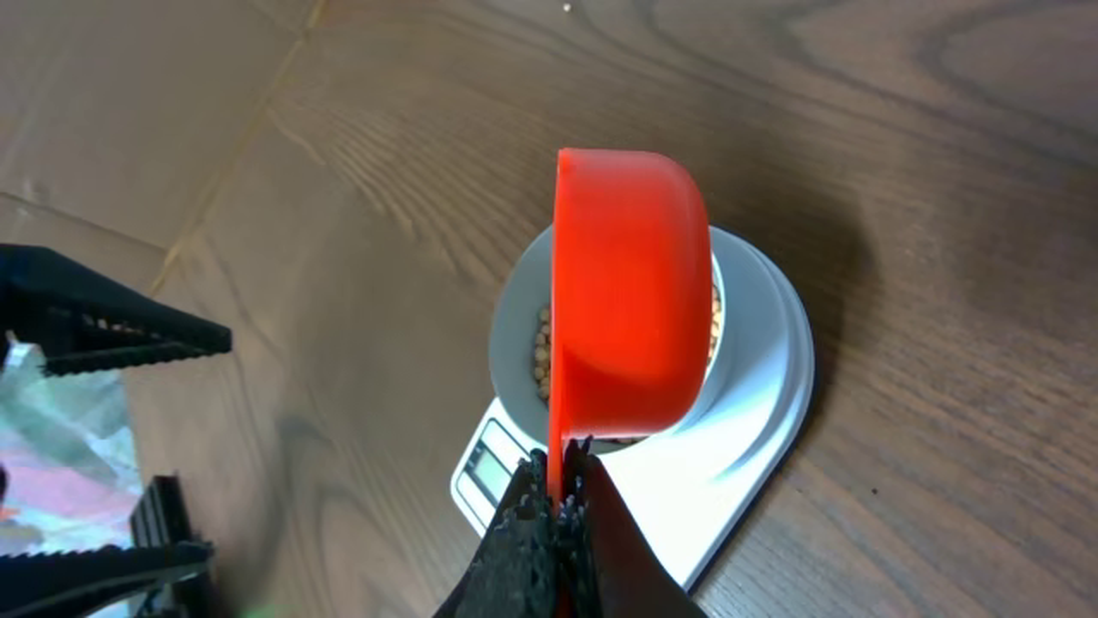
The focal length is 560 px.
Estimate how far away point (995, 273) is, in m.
0.234
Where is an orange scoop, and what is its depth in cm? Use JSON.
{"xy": [630, 225], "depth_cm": 9.9}
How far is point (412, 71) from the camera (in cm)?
59.1
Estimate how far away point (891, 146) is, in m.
0.275
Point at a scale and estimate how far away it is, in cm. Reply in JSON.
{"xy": [688, 496], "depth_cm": 25.7}
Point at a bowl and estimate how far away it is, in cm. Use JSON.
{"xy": [527, 290], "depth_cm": 29.1}
